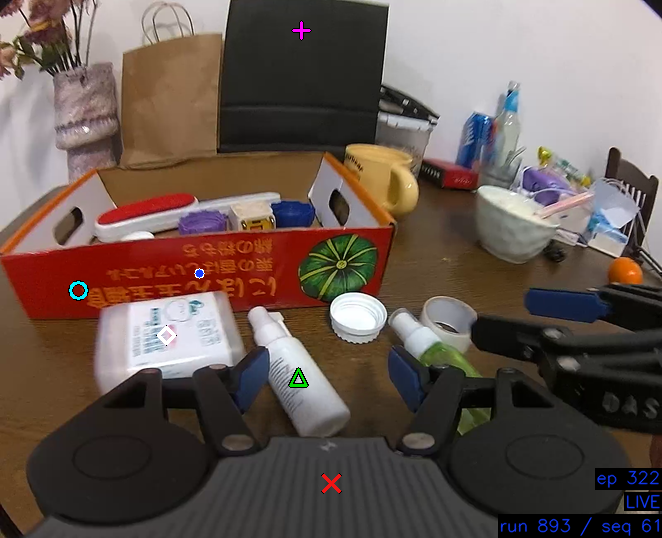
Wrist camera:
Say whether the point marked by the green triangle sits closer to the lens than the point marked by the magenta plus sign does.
yep
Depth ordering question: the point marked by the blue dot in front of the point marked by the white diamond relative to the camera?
nope
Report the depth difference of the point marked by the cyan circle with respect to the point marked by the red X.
5.1 in
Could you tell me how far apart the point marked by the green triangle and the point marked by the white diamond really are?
2.9 in
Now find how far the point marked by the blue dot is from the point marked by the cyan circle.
4.1 in
